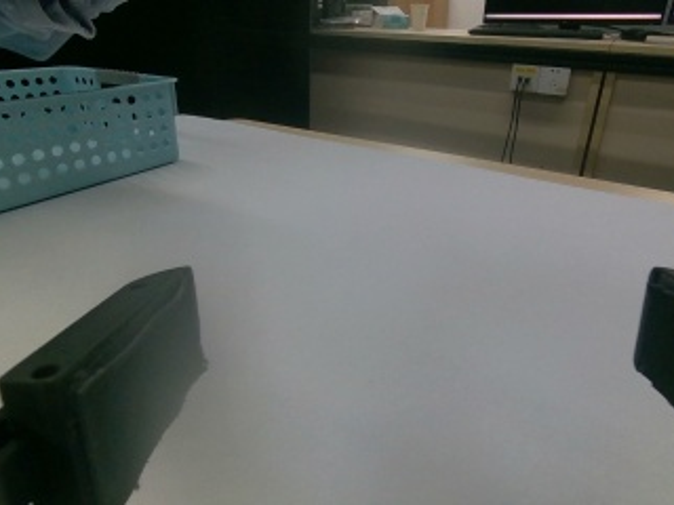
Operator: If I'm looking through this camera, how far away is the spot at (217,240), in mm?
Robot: 335
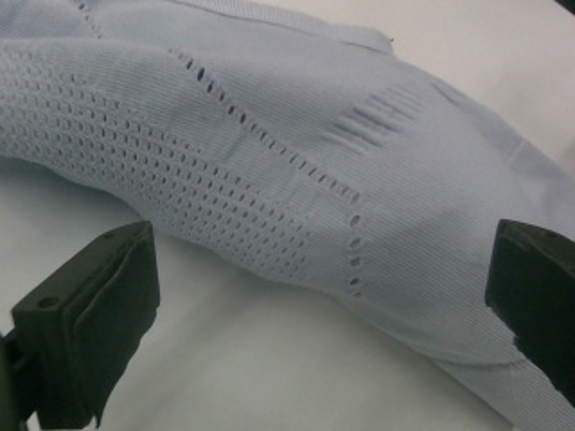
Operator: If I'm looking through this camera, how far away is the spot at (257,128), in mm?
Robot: 121
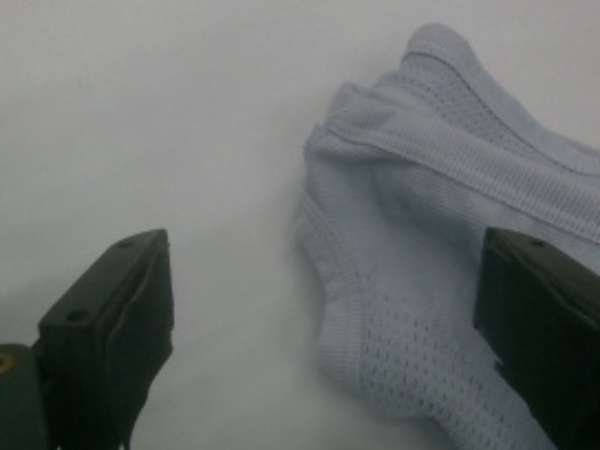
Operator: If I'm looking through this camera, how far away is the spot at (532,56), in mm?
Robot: 226
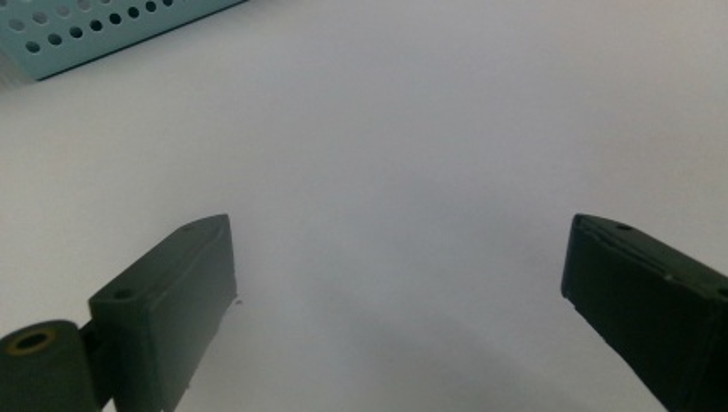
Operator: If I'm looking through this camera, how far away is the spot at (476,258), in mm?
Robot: 154
